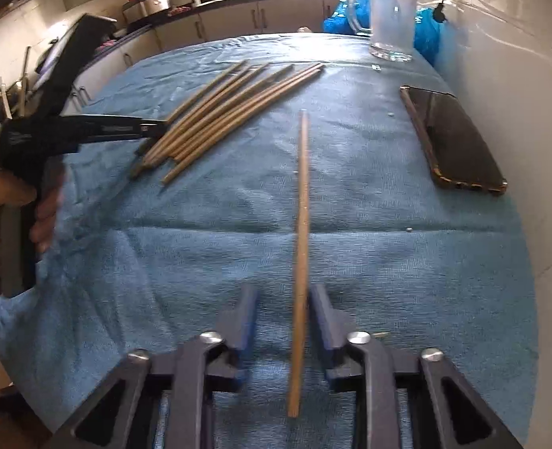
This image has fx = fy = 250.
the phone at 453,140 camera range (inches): 6.9
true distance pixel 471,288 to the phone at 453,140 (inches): 5.6
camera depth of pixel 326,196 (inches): 6.5
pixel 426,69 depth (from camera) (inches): 11.2
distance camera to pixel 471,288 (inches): 4.5
